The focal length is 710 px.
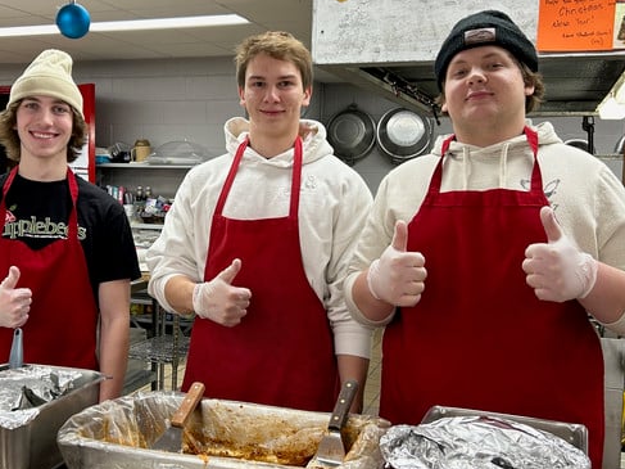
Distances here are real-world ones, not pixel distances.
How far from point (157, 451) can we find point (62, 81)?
1.18 metres

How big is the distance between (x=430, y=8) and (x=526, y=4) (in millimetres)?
380

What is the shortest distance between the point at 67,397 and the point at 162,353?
10.2ft

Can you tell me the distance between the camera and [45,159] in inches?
77.8

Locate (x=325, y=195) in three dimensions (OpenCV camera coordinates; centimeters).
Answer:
(3, -11, 202)

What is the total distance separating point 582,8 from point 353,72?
3.28 feet

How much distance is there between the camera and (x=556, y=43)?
2942mm

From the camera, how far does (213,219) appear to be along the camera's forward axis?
207 cm

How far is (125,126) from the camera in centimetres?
748

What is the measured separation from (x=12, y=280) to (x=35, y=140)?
473mm

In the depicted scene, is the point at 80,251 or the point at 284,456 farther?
the point at 80,251

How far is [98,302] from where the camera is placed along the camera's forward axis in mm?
1986

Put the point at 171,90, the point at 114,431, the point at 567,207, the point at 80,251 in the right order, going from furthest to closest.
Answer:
the point at 171,90 > the point at 80,251 > the point at 567,207 > the point at 114,431

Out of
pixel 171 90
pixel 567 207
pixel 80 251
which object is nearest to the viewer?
pixel 567 207

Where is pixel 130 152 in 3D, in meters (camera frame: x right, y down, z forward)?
(-1.92, -0.87, 7.33)

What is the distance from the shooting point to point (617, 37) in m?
2.89

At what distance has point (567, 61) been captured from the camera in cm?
305

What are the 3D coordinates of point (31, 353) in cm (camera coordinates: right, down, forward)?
(-78, 33, 192)

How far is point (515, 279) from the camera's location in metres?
1.62

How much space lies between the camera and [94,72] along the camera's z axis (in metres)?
7.50

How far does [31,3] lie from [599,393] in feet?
14.7

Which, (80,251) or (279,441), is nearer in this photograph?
(279,441)
